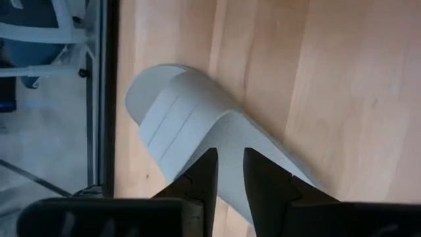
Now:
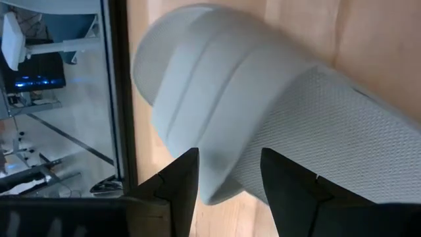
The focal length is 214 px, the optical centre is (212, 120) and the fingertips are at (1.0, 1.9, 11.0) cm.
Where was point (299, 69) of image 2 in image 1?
[225, 110]
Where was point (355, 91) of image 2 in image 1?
[254, 127]
